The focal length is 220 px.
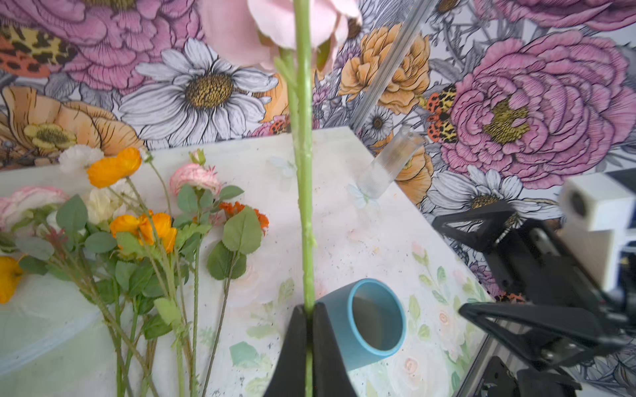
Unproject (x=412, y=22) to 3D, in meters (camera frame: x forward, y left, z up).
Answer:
(0.662, -0.305, 0.468)

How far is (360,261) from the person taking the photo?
531 millimetres

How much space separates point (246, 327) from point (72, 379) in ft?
0.703

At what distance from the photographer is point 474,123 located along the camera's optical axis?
0.618m

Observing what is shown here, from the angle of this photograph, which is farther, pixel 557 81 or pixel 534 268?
pixel 557 81

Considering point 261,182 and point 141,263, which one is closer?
point 141,263

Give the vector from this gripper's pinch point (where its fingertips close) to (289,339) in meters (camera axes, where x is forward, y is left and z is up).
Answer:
(-0.020, 0.006, 0.005)

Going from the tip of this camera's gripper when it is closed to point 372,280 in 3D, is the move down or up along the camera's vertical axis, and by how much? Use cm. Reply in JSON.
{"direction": "down", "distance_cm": 4.6}

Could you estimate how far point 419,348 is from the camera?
459 millimetres

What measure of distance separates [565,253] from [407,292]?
369mm

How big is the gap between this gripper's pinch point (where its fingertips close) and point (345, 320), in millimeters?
160

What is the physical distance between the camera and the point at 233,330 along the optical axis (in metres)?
0.368

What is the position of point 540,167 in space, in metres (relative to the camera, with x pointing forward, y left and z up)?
(0.536, -0.554, 0.053)

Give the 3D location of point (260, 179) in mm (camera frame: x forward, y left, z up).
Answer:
(571, 126, 28)

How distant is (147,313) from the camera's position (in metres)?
0.344

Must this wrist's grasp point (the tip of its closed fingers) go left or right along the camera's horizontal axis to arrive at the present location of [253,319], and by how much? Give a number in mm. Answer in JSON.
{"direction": "left", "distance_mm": 97}

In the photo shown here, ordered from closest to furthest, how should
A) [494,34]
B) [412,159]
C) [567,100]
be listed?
[567,100], [494,34], [412,159]

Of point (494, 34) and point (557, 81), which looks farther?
point (494, 34)

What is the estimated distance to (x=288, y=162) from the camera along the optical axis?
0.643 metres

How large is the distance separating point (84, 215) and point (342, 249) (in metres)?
0.479

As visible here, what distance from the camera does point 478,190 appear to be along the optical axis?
0.648 metres

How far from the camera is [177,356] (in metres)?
0.311

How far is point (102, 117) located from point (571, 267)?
2.275ft

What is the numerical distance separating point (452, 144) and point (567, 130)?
228mm

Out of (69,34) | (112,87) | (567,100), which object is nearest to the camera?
(69,34)

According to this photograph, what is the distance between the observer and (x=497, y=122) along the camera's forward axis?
1.898ft

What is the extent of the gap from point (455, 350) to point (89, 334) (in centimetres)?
66.1
